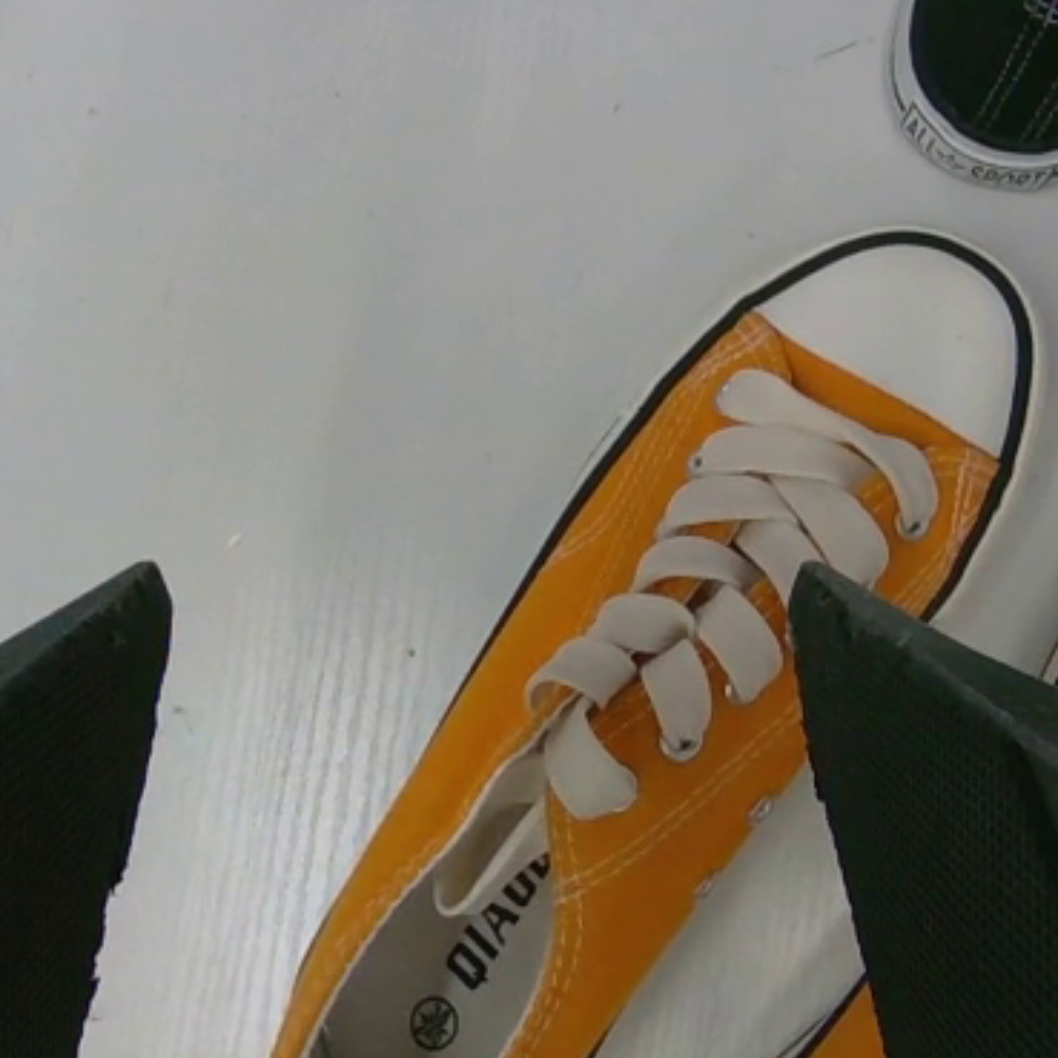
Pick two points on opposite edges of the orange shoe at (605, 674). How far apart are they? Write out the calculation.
Actual span ≈ 7.1 cm
Edge pixels: (511, 602), (770, 801)
Span in pixels = √((770 − 511)² + (801 − 602)²) = 327 px
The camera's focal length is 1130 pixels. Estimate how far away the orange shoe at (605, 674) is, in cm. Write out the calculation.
Depth = focal length × actual span / span in pixels = 1130 × 7.1 / 327 = 24.5 cm
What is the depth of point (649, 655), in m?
0.22
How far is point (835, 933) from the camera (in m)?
0.26
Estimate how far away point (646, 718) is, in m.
0.22
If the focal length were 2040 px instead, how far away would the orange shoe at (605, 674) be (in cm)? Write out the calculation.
Depth = focal length × actual span / span in pixels = 2040 × 7.1 / 327 = 44.3 cm
